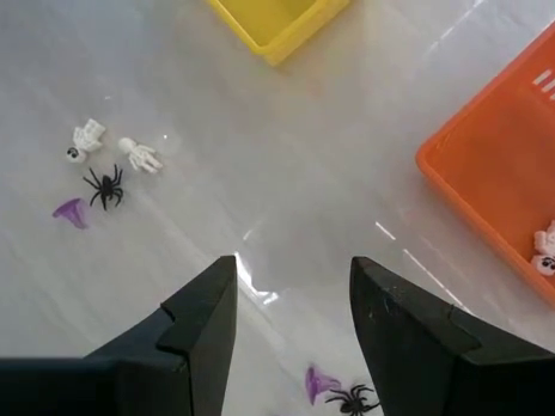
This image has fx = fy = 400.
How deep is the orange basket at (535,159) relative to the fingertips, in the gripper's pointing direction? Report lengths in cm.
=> Roughly 14.9 cm ahead of the tips.
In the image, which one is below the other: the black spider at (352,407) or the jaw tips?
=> The black spider at (352,407) appears below the jaw tips in the image.
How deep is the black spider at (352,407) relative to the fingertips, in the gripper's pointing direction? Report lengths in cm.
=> Roughly 10.2 cm ahead of the tips.
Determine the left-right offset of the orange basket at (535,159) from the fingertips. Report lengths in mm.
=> I'd say 160 mm to the right.
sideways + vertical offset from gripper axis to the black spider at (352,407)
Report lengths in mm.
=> It's 46 mm to the right and 155 mm down.
